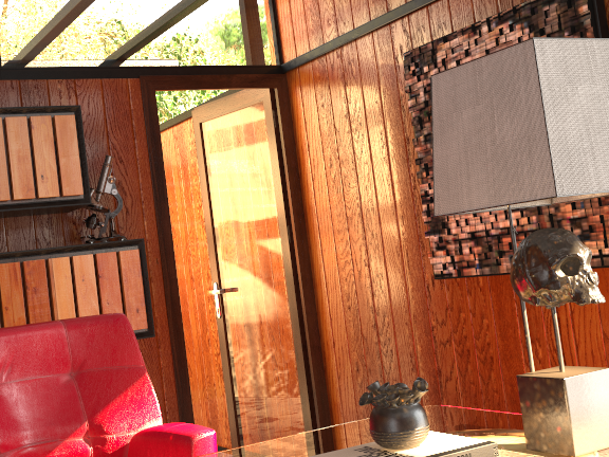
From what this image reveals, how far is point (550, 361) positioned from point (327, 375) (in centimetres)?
140

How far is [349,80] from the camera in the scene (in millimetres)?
4008

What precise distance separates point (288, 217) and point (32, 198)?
54.3 inches

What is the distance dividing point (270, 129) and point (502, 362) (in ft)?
5.53

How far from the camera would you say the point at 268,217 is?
4555 mm

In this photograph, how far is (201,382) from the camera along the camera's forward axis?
5.56 metres

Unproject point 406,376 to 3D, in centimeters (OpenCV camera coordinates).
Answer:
(41, 60, 386)

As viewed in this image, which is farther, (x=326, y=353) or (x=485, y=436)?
(x=326, y=353)

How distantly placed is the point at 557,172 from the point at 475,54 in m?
1.76

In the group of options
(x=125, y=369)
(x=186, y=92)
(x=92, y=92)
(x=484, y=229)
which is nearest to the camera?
(x=125, y=369)

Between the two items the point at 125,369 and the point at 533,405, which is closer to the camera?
the point at 533,405

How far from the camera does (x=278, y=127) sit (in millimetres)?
4476

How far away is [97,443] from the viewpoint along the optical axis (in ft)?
8.59

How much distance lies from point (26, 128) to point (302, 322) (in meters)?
1.65

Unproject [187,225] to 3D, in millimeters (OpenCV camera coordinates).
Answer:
(-695, -16, 5543)

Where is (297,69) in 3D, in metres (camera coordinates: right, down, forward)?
(-0.03, -0.74, 4.35)

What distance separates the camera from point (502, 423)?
6.87 feet

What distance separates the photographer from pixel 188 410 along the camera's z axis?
4020mm

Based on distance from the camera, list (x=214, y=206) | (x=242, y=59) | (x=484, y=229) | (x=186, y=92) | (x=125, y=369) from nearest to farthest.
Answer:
(x=125, y=369) < (x=484, y=229) < (x=242, y=59) < (x=214, y=206) < (x=186, y=92)

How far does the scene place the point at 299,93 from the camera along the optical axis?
14.3ft

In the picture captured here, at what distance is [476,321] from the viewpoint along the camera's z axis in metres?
3.48

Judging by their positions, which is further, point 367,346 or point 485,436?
point 367,346

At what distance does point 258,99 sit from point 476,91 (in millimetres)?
2874
